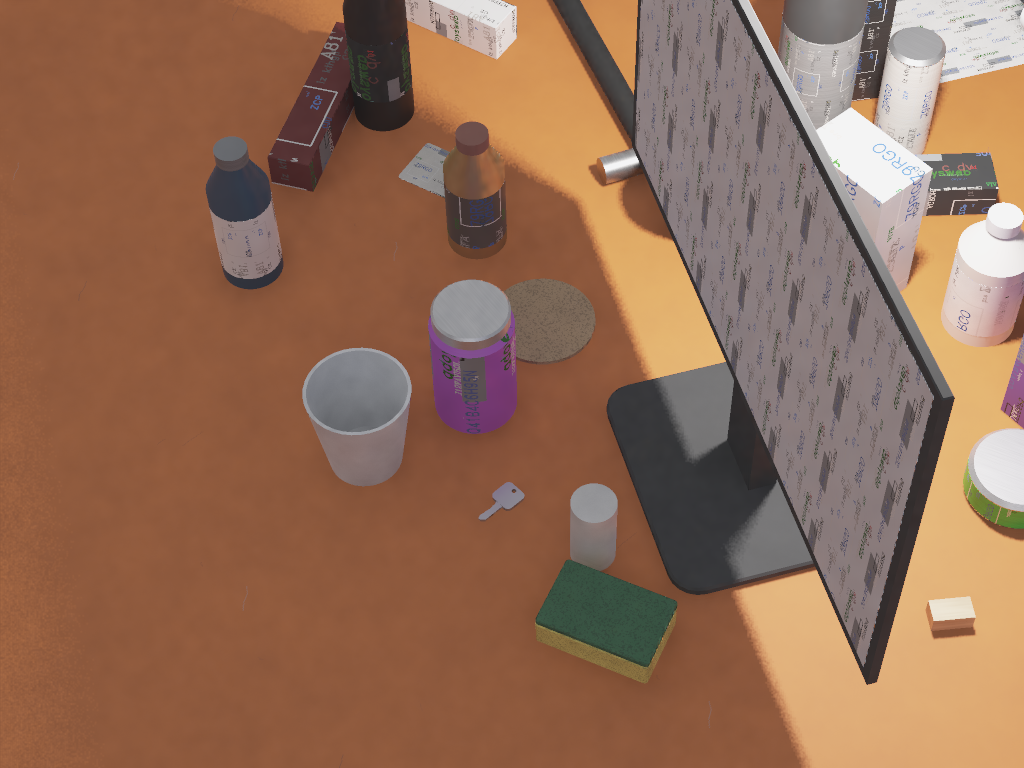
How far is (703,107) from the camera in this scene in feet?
4.817

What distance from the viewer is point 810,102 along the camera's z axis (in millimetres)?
1823

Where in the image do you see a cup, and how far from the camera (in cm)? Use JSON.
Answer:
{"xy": [360, 406], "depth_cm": 167.7}

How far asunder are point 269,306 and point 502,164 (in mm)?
254

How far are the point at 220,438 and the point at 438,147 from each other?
1.294 feet

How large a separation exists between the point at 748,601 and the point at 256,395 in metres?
0.476

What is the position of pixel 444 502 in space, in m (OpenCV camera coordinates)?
(-0.058, 0.102, 1.650)

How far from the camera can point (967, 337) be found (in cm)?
173.3

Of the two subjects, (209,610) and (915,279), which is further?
(915,279)

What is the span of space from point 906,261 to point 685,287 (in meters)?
0.202

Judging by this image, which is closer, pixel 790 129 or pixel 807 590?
pixel 790 129

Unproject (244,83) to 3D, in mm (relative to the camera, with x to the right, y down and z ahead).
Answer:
(-273, -306, 1962)

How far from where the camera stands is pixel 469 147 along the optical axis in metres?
1.712

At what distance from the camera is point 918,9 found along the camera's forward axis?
2.007m

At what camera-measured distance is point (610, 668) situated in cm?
154.5

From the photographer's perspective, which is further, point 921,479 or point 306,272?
point 306,272

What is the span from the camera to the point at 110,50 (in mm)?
1995

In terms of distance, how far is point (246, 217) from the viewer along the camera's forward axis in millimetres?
1719
